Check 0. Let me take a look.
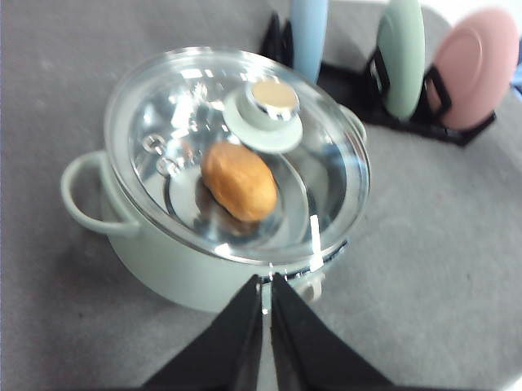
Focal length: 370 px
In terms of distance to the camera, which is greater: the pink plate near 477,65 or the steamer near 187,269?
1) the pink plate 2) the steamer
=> 1)
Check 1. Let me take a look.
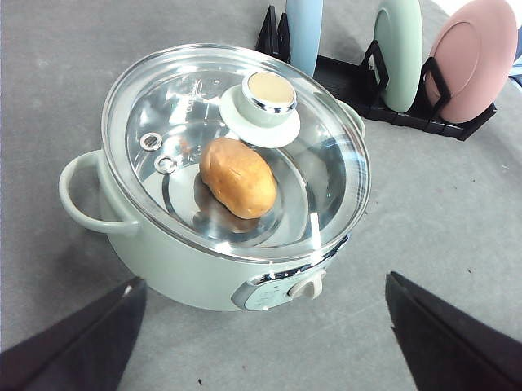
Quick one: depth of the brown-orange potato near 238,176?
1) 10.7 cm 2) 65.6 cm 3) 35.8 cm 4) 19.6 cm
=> 3)
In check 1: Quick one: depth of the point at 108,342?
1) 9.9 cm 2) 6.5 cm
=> 1)
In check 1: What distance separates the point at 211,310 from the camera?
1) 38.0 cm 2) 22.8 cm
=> 1)
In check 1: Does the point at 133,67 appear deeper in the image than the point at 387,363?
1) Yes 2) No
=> 2)
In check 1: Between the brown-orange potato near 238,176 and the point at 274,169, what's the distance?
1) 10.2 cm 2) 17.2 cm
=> 1)
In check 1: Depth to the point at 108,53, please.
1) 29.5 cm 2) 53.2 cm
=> 2)
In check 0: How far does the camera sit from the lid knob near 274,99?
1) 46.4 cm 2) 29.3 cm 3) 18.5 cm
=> 2)
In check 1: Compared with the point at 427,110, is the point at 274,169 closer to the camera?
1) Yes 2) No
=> 1)
